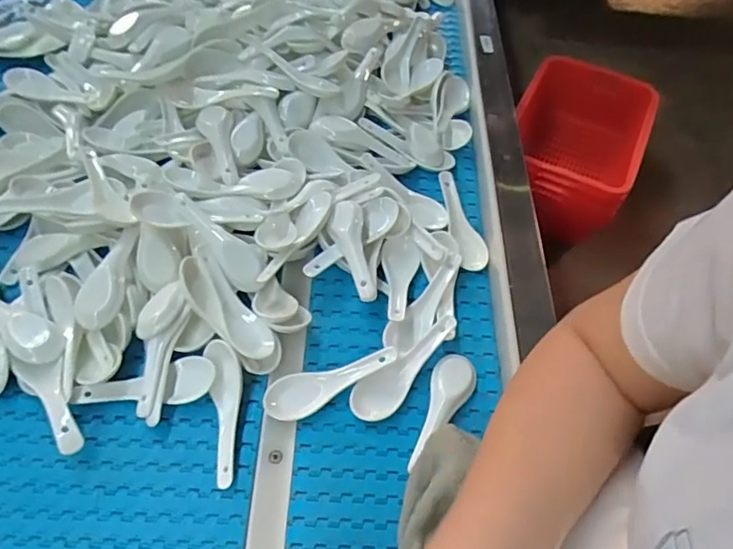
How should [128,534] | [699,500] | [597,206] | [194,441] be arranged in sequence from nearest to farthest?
[699,500] → [128,534] → [194,441] → [597,206]

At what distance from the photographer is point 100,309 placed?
1.611 feet

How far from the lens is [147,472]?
0.45 metres

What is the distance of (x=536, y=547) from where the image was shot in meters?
0.30

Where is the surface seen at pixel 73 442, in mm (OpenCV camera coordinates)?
(-235, 134, 434)

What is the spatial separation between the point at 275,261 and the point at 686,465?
0.38 metres

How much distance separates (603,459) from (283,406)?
26.3 centimetres

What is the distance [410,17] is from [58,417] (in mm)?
652

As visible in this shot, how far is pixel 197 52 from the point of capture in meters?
0.67

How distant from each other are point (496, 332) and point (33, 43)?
69.5 centimetres

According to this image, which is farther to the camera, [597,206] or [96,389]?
[597,206]

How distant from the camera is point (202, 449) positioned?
0.46 metres

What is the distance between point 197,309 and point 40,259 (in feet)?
0.59

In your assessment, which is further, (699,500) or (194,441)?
(194,441)

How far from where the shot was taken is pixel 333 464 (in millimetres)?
463

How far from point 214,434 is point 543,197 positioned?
50.45 inches

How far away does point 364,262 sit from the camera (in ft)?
1.73

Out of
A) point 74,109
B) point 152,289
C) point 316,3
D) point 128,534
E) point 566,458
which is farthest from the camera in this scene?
point 316,3

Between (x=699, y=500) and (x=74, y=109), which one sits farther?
(x=74, y=109)

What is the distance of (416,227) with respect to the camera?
22.44 inches

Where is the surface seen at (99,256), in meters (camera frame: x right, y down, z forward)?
(-0.272, -0.018, 0.552)

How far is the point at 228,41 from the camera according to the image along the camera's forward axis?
0.68 meters

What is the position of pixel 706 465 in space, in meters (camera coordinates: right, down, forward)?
(0.132, 0.074, 0.209)
